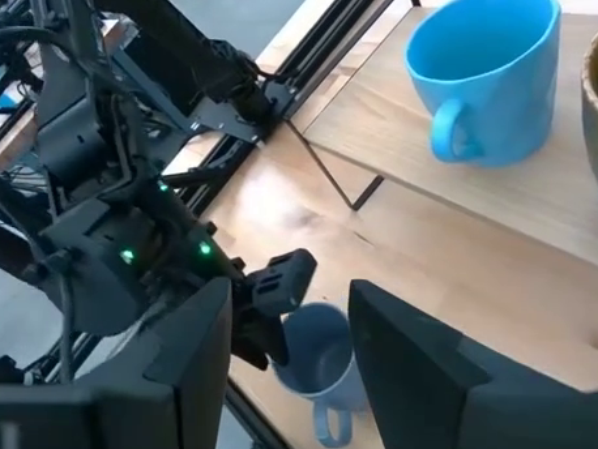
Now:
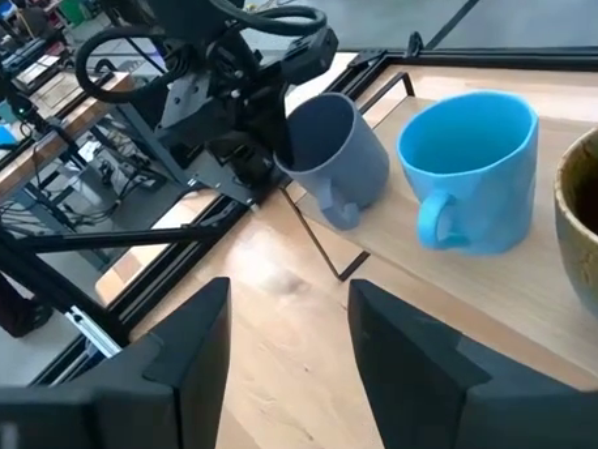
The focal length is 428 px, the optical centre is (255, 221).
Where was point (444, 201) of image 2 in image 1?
[458, 110]
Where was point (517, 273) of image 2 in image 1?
[538, 180]
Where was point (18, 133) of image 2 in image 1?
[16, 95]
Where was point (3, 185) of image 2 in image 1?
[9, 150]
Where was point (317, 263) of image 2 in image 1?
[330, 194]
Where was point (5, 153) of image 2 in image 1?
[6, 117]
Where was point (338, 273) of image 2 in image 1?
[351, 203]
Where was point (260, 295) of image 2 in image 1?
[273, 232]
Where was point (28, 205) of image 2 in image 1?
[36, 168]
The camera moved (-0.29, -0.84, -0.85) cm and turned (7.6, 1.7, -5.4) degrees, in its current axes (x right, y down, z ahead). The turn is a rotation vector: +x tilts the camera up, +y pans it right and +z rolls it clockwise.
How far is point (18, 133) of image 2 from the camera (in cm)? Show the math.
Same point in image 1: (16, 95)
Lens distortion: small
Without the rotation = (16, 95) rotated by (-7.6, -1.7, 5.4) degrees = (17, 131)
Shift in y = 131 - 133 = -2 px, too small to triangulate
Depth ≈ 187.0 cm
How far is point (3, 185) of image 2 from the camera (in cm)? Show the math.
Same point in image 1: (9, 150)
Lens distortion: small
Without the rotation = (9, 150) rotated by (-7.6, -1.7, 5.4) degrees = (1, 183)
Shift in x = 1 - 3 = -2 px, too small to triangulate
Depth ≈ 170.2 cm
